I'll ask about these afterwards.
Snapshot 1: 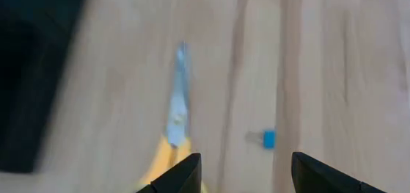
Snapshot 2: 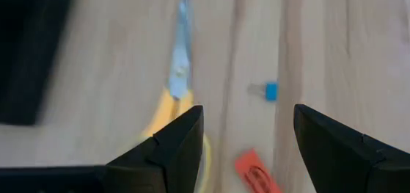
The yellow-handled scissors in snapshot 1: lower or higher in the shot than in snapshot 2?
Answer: lower
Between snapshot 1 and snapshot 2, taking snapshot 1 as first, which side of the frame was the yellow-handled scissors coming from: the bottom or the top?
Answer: the bottom
